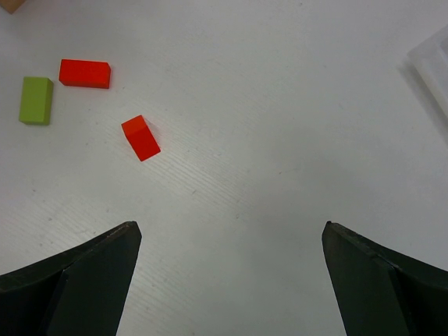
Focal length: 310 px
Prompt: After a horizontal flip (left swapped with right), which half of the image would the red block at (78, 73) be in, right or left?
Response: right

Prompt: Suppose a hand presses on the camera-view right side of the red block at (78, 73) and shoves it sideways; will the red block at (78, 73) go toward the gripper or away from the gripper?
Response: away from the gripper

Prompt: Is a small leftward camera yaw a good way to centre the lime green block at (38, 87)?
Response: yes

